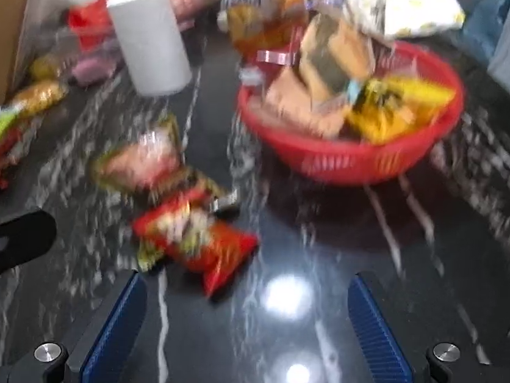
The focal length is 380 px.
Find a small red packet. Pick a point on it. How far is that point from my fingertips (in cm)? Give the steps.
Where the fingertips would meet: at (250, 280), depth: about 12.9 cm
Small red packet: at (209, 246), depth: about 22.4 cm
Ahead = object depth - fingertip depth = 22.4 - 12.9 = 9.5 cm
Right of the fingertips: about -2.4 cm
Down from the fingertips: about 0.5 cm
Total distance = sqrt(ahead^2 + right^2 + down^2) = sqrt(9.5^2 + (-2.4)^2 + 0.5^2) = 9.8 cm
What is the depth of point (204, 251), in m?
0.22
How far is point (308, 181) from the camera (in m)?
0.29
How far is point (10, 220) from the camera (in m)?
0.11
